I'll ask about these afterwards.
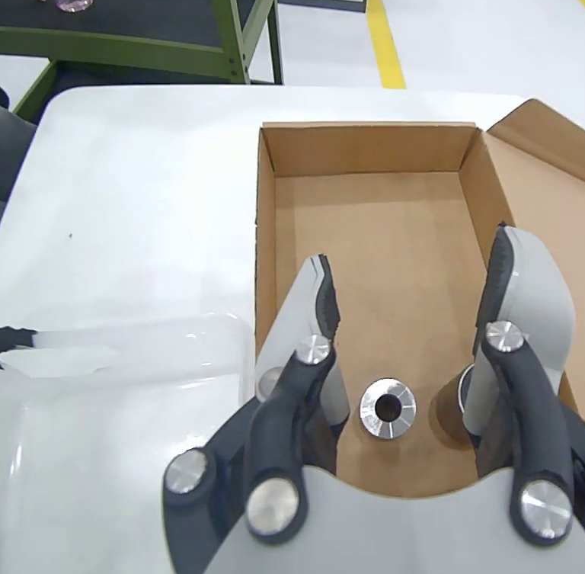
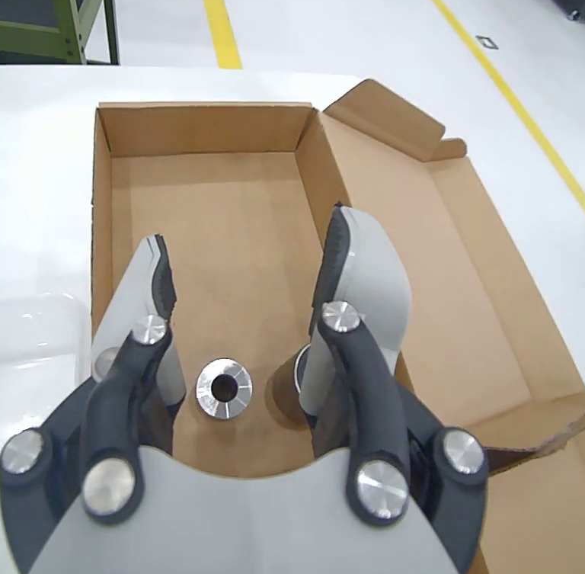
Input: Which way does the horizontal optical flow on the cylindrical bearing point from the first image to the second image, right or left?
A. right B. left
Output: B. left
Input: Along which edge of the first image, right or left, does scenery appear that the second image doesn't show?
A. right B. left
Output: B. left
